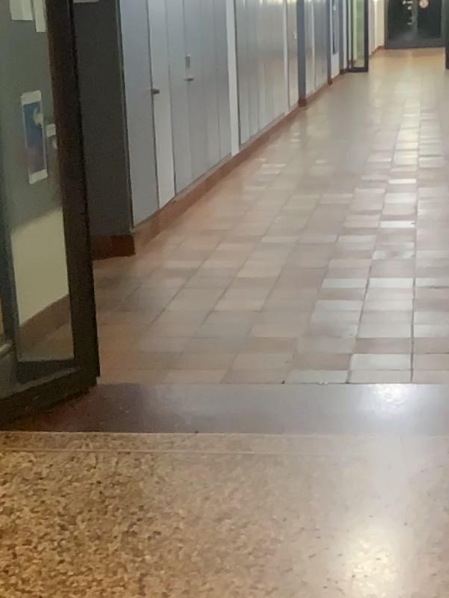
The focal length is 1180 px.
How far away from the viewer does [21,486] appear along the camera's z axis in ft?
12.4

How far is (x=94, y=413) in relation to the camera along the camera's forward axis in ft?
14.3

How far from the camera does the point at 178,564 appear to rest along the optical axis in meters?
3.19

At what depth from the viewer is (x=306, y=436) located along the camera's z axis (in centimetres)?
407
